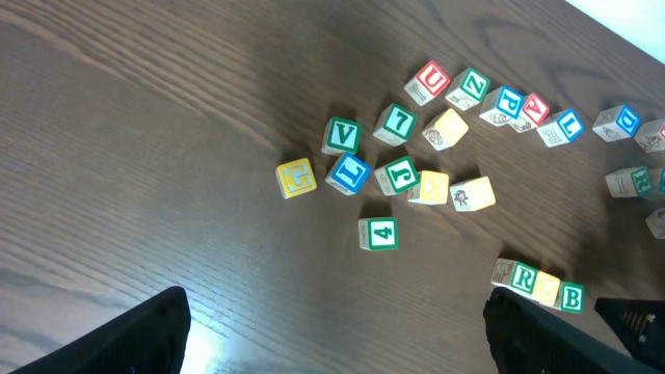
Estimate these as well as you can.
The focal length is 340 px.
I'm curious how wide the block @ (296, 181) is. A rough figure will do. 32 mm.
Judging by the image, how wide do you think the blue-lettered cube @ (347, 177) is? A rough figure will do. 34 mm.
